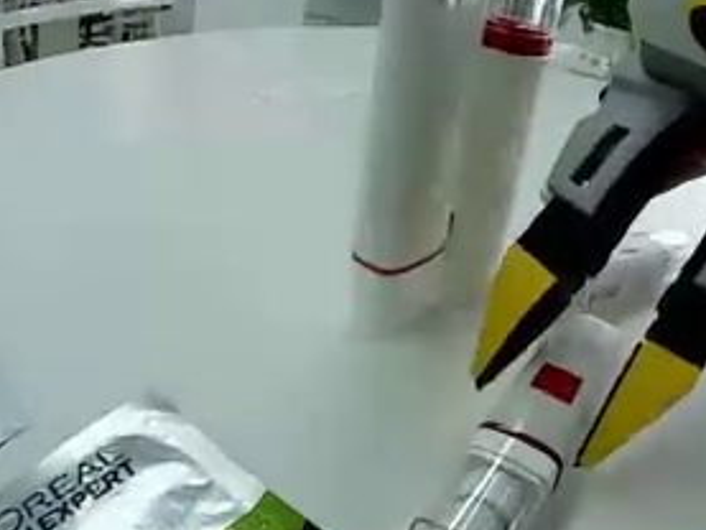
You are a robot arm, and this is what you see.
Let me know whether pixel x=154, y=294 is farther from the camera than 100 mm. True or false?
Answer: true
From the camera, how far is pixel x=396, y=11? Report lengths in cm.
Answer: The camera is 16 cm from pixel x=396, y=11.
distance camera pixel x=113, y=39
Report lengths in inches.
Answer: The camera is 128 in from pixel x=113, y=39.
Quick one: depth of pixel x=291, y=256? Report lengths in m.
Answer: Maybe 0.28 m.
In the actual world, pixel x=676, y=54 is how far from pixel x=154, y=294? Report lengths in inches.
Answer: Close to 9 in.
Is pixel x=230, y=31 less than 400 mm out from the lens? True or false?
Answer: false
